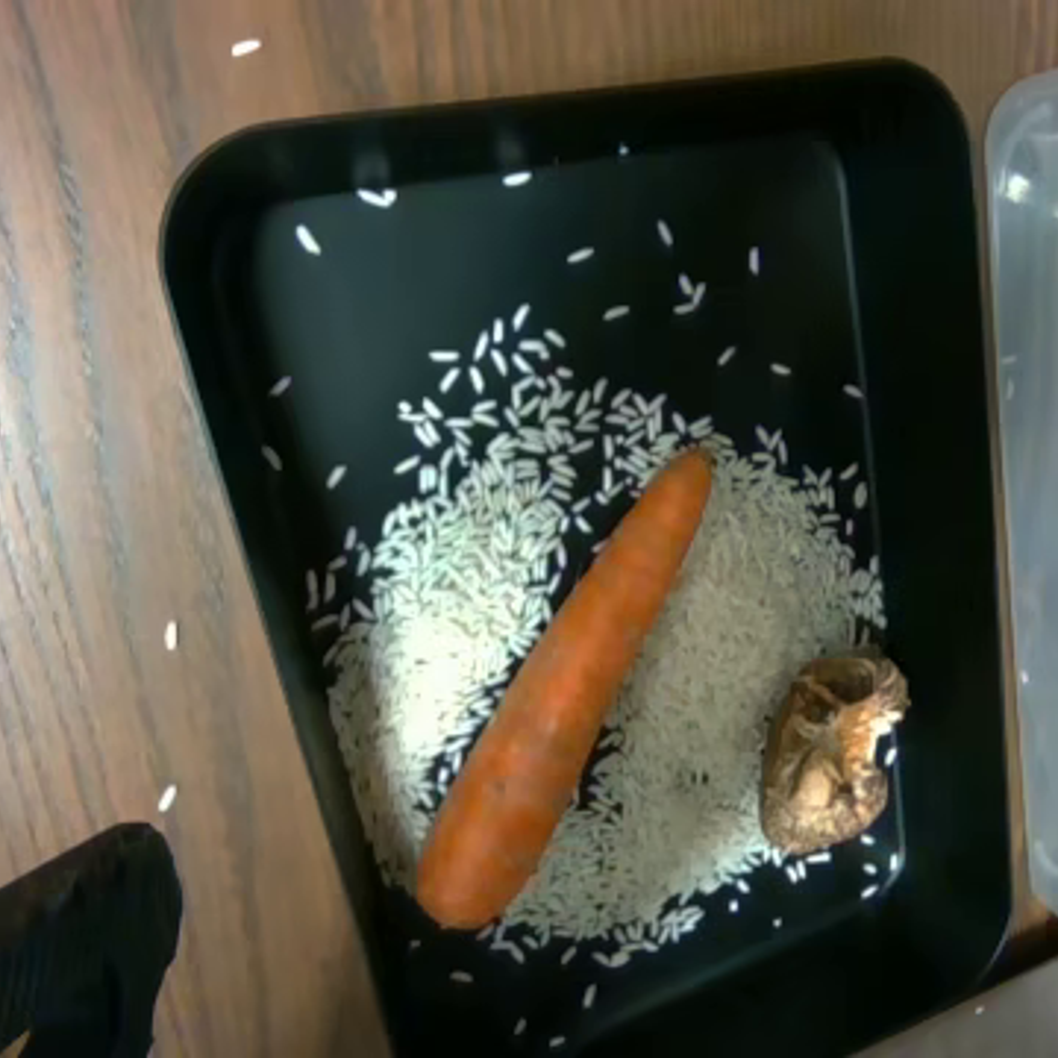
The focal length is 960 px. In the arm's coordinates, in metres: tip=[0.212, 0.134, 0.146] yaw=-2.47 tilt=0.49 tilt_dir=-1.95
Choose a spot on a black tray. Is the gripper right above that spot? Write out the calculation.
Black tray: pixel (803, 163)
Where the gripper would land: (359, 546)
Offset right in the image ≈ 0.121 m
Offset up in the image ≈ 0.096 m
Image right, in the arm's axes = (cos(yaw), sin(yaw)) = (cos(-2.47), sin(-2.47)) = (-0.783, -0.622)
Image up, in the arm's axes = (-sin(yaw), cos(yaw)) = (0.622, -0.783)
Move = offset right * image right + offset up * image up = 0.121 * (-0.783, -0.622) + 0.096 * (0.622, -0.783) = (-0.035, -0.150) m
New position = tip + move = (0.212, 0.134) + (-0.035, -0.150) = (0.177, -0.016) m
Distance to move = sqrt((-0.035)^2 + (-0.150)^2) = 0.154 m
Lined up (within 0.02 m)? 0.154 >= 0.02, so no
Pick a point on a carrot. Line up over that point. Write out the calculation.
Carrot: pixel (509, 797)
Where the gripper would land: (359, 546)
Offset right in the image ≈ 0.028 m
Offset up in the image ≈ -0.059 m
Image right, in the arm's axes = (cos(yaw), sin(yaw)) = (cos(-2.47), sin(-2.47)) = (-0.783, -0.622)
Image up, in the arm's axes = (-sin(yaw), cos(yaw)) = (0.622, -0.783)
Move = offset right * image right + offset up * image up = 0.028 * (-0.783, -0.622) + (-0.059) * (0.622, -0.783) = (-0.059, 0.029) m
New position = tip + move = (0.212, 0.134) + (-0.059, 0.029) = (0.153, 0.163) m
Distance to move = sqrt((-0.059)^2 + 0.029^2) = 0.066 m
Already lined up (within 0.02 m)? 0.066 >= 0.02, so no
